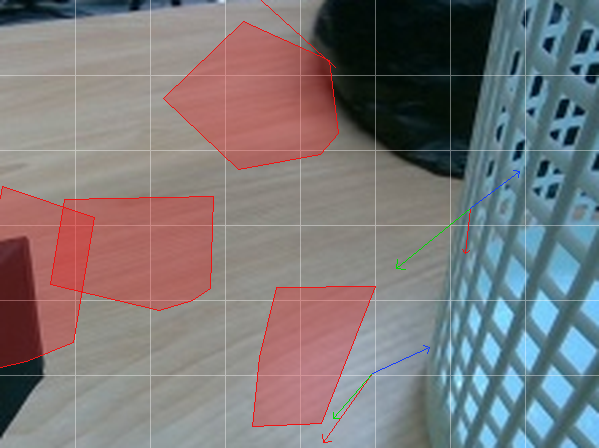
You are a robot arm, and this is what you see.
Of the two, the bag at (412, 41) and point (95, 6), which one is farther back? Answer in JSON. {"value": "point (95, 6)"}
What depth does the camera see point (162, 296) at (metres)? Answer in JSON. {"value_m": 0.244}
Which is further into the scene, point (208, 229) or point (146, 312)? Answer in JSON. {"value": "point (208, 229)"}
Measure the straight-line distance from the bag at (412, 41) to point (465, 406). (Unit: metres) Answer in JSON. {"value_m": 0.218}
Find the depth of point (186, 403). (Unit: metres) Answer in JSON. {"value_m": 0.205}
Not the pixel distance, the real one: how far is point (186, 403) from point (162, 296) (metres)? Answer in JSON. {"value_m": 0.054}
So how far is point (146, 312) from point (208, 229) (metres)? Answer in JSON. {"value_m": 0.060}
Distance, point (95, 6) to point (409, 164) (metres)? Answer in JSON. {"value_m": 1.979}
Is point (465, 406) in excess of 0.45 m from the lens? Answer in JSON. {"value": false}
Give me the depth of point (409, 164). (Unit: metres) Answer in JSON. {"value_m": 0.345}
